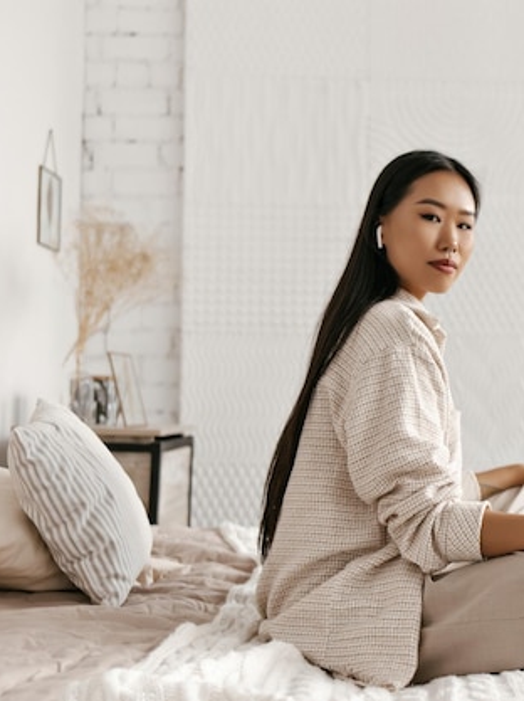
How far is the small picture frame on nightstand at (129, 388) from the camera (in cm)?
453.1
